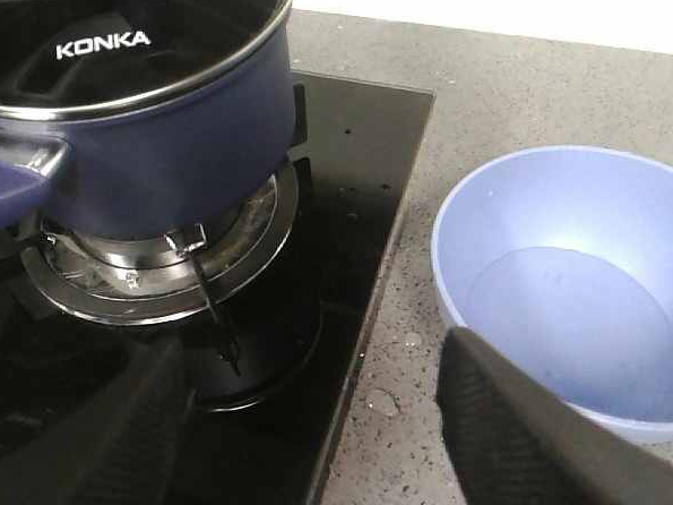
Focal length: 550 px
Would someone who claims the pot at pixel (x=134, y=37) lies left of the image centre be mistaken?
A) yes B) no
Answer: B) no
Gripper yanks the burner at pixel (x=105, y=281) sideways, camera view: which way does it go, left or right?
A) left B) right
Answer: B) right
Scanning the gripper left-to-right across the camera view, does it line up with the burner at pixel (x=105, y=281) after or before crossing where it is now?
A) before B) after
Answer: A) before
If you stood opposite the camera facing the lens, which side is the pot at pixel (x=134, y=37) on, right or left?
A) right B) left
Answer: A) right
